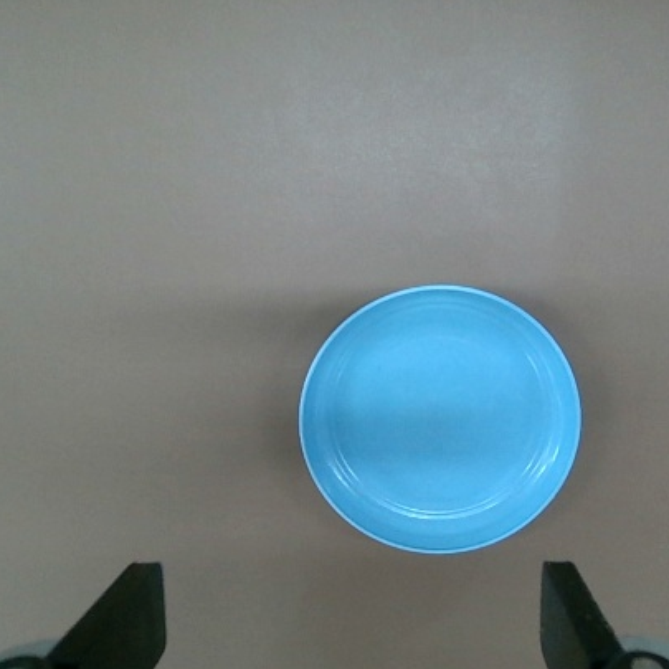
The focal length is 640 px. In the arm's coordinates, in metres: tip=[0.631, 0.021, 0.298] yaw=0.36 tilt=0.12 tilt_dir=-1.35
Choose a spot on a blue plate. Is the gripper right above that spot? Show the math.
Blue plate: pixel (440, 413)
Going straight down, the gripper lands at: (387, 334)
Error right in the image ≈ 0.037 m
Error up in the image ≈ -0.061 m
Image right, in the arm's axes = (cos(yaw), sin(yaw)) = (cos(0.36), sin(0.36)) = (0.936, 0.352)
Image up, in the arm's axes = (-sin(yaw), cos(yaw)) = (-0.352, 0.936)
Move = error right * image right + error up * image up = 0.037 * (0.936, 0.352) + (-0.061) * (-0.352, 0.936) = (0.056, -0.044) m
New position = tip + move = (0.631, 0.021) + (0.056, -0.044) = (0.687, -0.023) m
Length of the move = sqrt(0.056^2 + (-0.044)^2) = 0.071 m
Lined up (within 0.02 m)? 0.071 >= 0.02, so no
